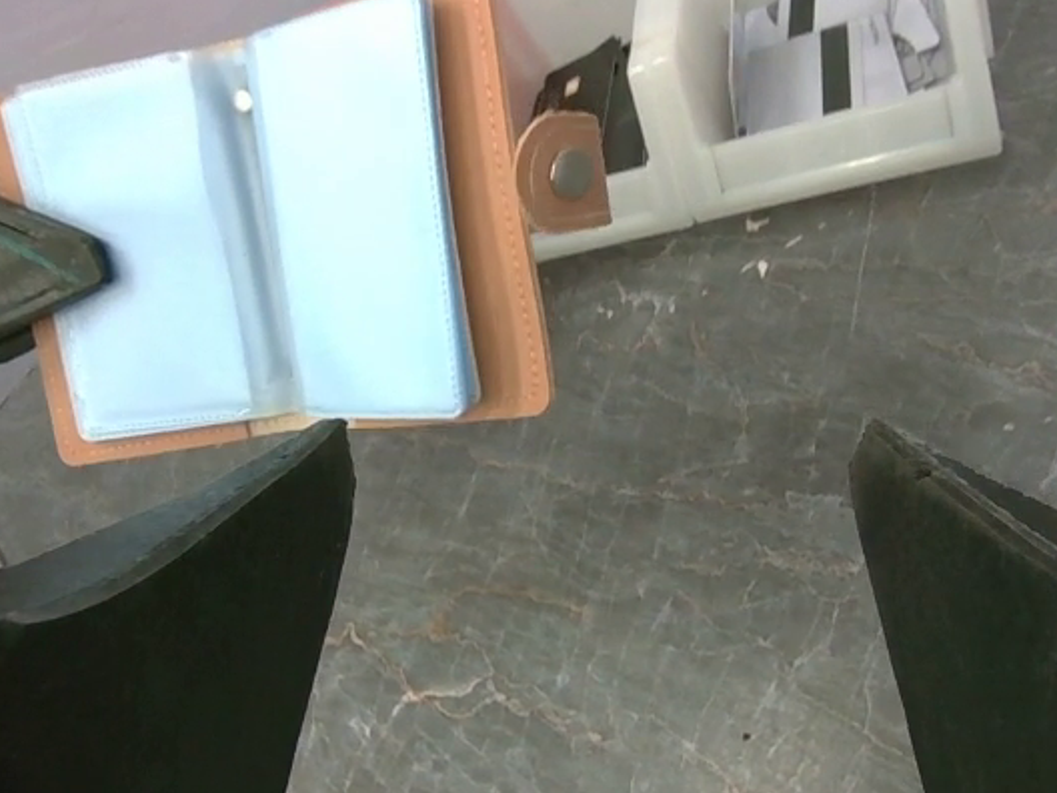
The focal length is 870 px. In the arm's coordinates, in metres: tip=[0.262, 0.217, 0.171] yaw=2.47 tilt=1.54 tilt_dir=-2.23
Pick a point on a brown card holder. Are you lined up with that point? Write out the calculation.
Brown card holder: pixel (529, 185)
Spot straight below the gripper: (840, 680)
Gap right in the picture ≈ -0.018 m
Gap up in the picture ≈ 0.070 m
Picture right, in the arm's axes = (cos(yaw), sin(yaw)) = (cos(2.47), sin(2.47)) = (-0.783, 0.622)
Picture up, in the arm's axes = (-sin(yaw), cos(yaw)) = (-0.622, -0.783)
Move = gap right · picture right + gap up · picture up = -0.018 · (-0.783, 0.622) + 0.070 · (-0.622, -0.783) = (-0.029, -0.066) m
Goal = tip + move = (0.262, 0.217) + (-0.029, -0.066) = (0.233, 0.151) m
Distance to move = √((-0.029)² + (-0.066)²) = 0.072 m
Lined up (within 0.02 m)? 0.072 ≥ 0.02, so no
